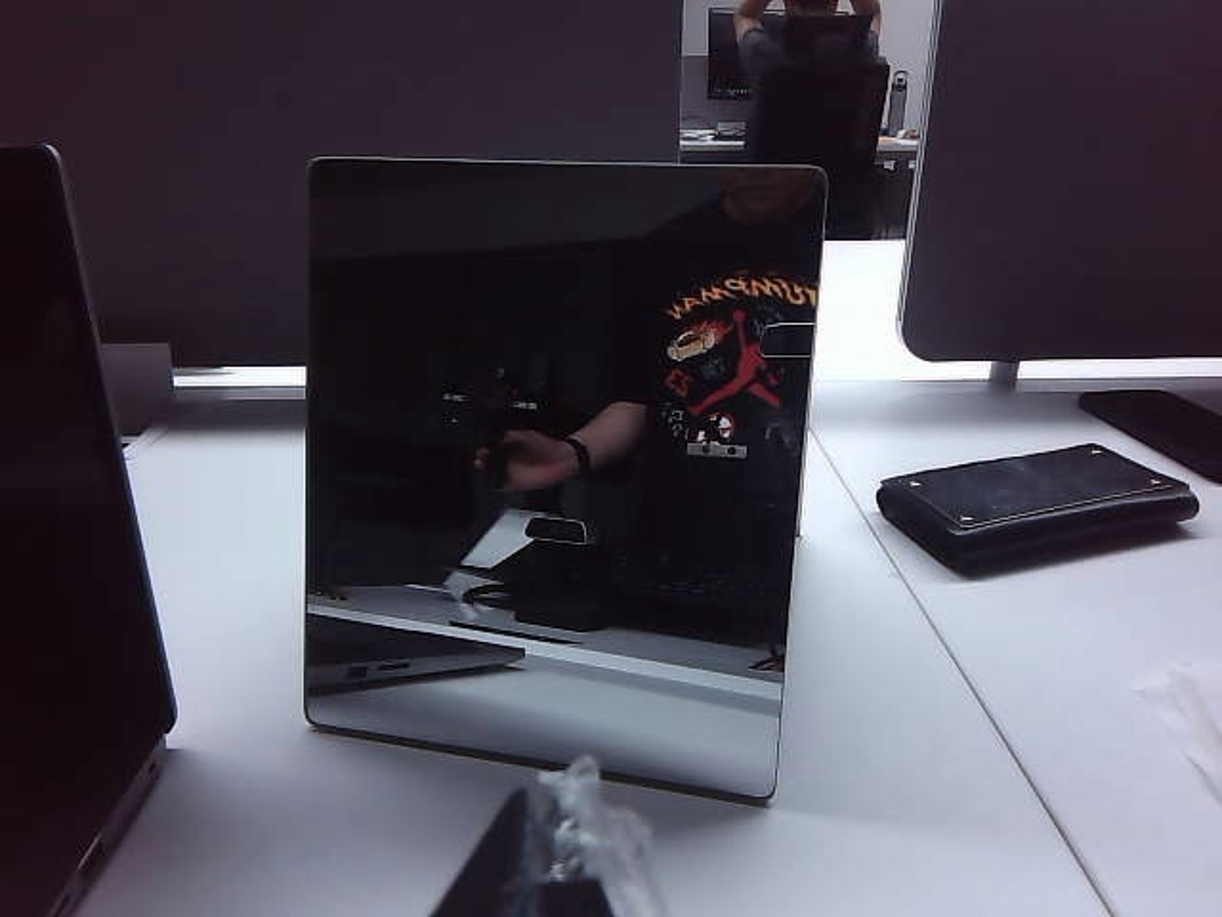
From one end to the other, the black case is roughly 178 millimetres.
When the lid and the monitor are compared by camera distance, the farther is the monitor.
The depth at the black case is 500 millimetres.
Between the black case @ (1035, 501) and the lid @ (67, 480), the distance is 472 millimetres.
